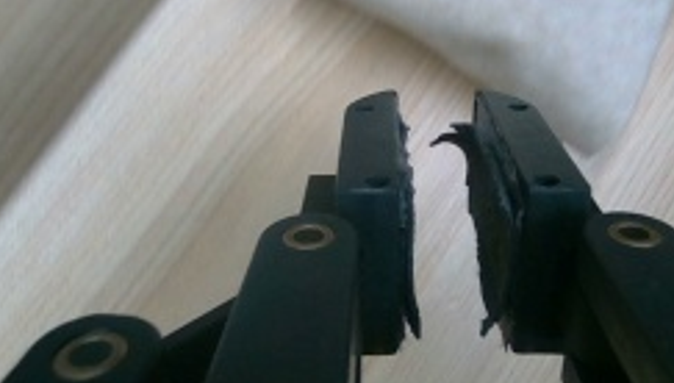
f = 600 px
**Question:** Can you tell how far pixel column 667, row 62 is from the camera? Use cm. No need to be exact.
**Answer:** 16 centimetres

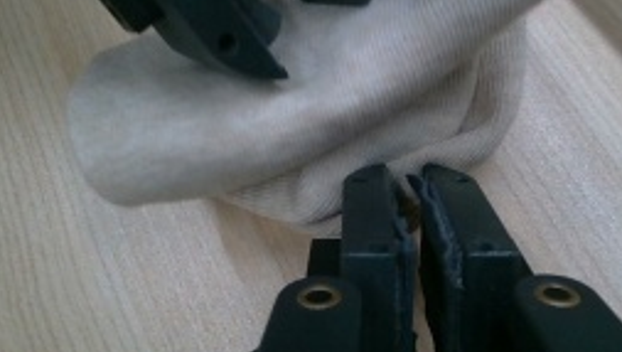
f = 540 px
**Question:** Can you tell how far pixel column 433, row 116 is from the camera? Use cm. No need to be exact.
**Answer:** 9 centimetres

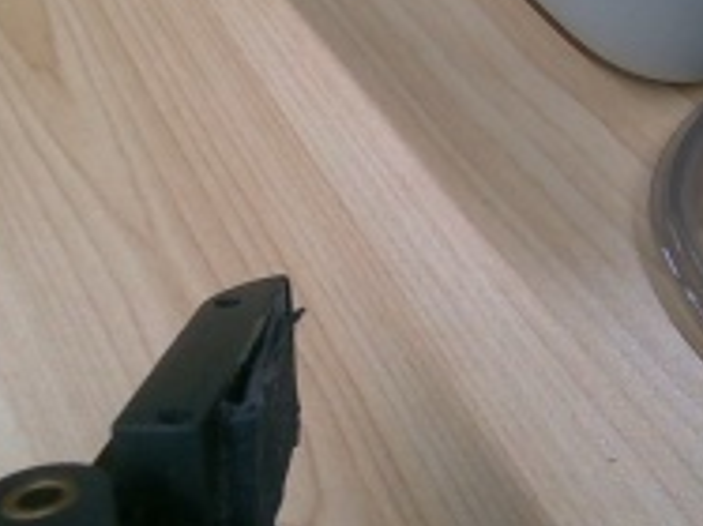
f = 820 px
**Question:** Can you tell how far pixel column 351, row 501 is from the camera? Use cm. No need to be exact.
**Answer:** 15 centimetres

